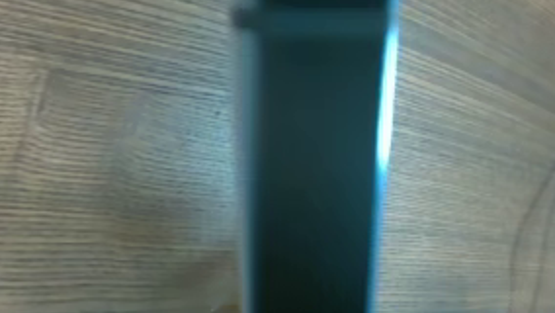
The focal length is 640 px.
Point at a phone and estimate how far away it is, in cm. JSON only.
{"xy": [315, 71], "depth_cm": 4.5}
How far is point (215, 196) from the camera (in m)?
0.277
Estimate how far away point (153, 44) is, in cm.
23.9
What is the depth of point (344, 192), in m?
0.048
